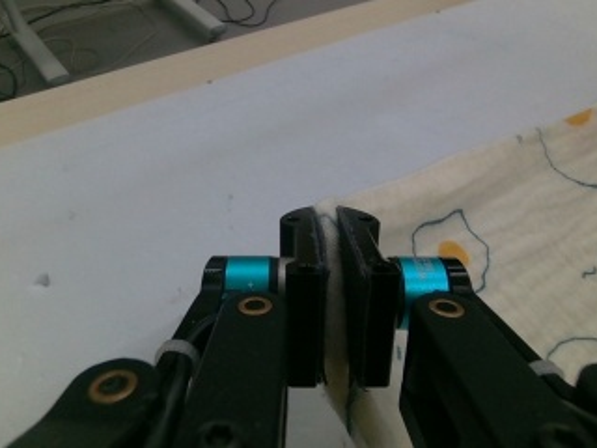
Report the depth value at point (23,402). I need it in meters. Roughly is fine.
0.13 meters
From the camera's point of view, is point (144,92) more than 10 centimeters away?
yes
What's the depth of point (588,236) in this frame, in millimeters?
187 millimeters
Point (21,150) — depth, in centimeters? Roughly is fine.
20 centimeters
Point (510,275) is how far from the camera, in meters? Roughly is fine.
0.17 meters
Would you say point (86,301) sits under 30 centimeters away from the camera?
yes
